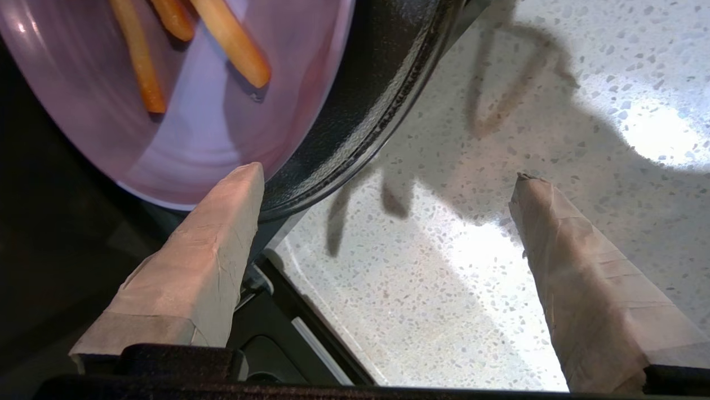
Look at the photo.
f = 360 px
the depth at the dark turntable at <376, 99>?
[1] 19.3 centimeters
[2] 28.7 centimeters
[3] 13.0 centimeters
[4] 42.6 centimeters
3

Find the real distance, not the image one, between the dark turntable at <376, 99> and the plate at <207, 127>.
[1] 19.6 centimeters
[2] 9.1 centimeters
2

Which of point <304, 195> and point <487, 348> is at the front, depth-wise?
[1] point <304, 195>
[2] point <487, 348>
1

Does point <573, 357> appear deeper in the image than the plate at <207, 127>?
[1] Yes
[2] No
2

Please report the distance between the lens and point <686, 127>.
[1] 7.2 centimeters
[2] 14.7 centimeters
2

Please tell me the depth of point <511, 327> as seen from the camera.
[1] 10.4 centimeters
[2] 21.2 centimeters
2

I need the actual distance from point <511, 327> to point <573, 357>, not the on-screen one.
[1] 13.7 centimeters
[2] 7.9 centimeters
1

